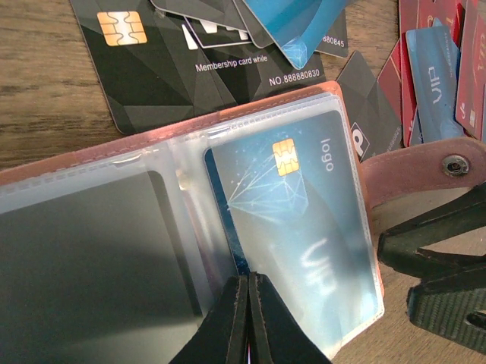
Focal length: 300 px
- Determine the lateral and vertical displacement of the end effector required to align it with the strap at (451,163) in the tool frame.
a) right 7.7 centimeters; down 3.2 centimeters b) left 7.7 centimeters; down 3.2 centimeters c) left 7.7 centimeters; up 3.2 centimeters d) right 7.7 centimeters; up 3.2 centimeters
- d
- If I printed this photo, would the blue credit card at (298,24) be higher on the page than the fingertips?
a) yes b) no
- a
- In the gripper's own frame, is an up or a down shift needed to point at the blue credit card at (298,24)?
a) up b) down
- a
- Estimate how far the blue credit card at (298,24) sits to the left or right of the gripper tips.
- right 1.9 centimeters
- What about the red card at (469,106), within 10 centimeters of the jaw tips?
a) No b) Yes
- a
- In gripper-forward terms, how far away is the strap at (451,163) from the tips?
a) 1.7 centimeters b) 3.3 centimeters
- b
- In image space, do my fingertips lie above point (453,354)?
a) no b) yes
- b
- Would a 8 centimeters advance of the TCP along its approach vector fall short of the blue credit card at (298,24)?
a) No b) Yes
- a
